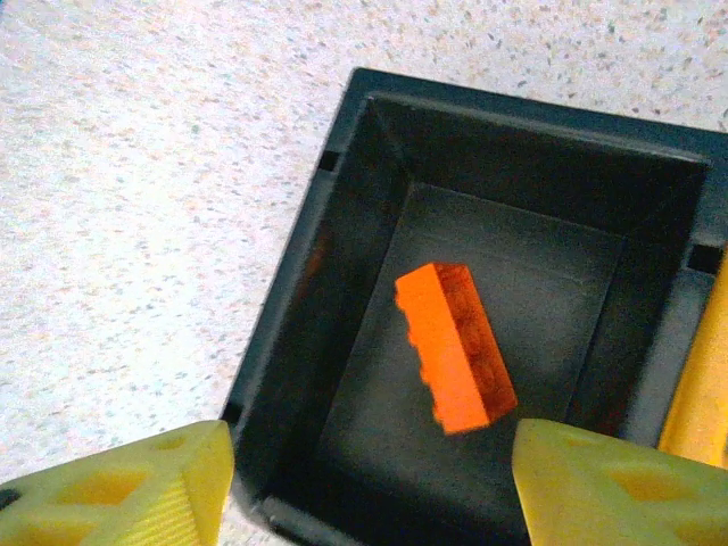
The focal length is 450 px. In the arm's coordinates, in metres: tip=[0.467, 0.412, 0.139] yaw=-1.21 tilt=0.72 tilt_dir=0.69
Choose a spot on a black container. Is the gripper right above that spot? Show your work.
Black container: pixel (284, 330)
Spot straight below the gripper: (431, 412)
Gap right in the picture ≈ -0.040 m
Gap up in the picture ≈ 0.029 m
Picture right, in the arm's axes = (cos(yaw), sin(yaw)) = (cos(-1.21), sin(-1.21)) = (0.353, -0.936)
Picture up, in the arm's axes = (-sin(yaw), cos(yaw)) = (0.936, 0.353)
Move = gap right × picture right + gap up × picture up = -0.040 × (0.353, -0.936) + 0.029 × (0.936, 0.353) = (0.013, 0.048) m
New position = tip + move = (0.467, 0.412) + (0.013, 0.048) = (0.480, 0.460) m
Length of the move = √(0.013² + 0.048²) = 0.050 m
Lined up (within 0.02 m)? 0.050 ≥ 0.02, so no
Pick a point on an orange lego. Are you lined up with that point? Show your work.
Orange lego: pixel (455, 347)
Spot straight below the gripper: (431, 412)
Gap right in the picture ≈ 0.011 m
Gap up in the picture ≈ 0.024 m
Picture right, in the arm's axes = (cos(yaw), sin(yaw)) = (cos(-1.21), sin(-1.21)) = (0.353, -0.936)
Picture up, in the arm's axes = (-sin(yaw), cos(yaw)) = (0.936, 0.353)
Move = gap right × picture right + gap up × picture up = 0.011 × (0.353, -0.936) + 0.024 × (0.936, 0.353) = (0.026, -0.002) m
New position = tip + move = (0.467, 0.412) + (0.026, -0.002) = (0.493, 0.410) m
Length of the move = √(0.026² + (-0.002)²) = 0.026 m
Lined up (within 0.02 m)? 0.026 ≥ 0.02, so no
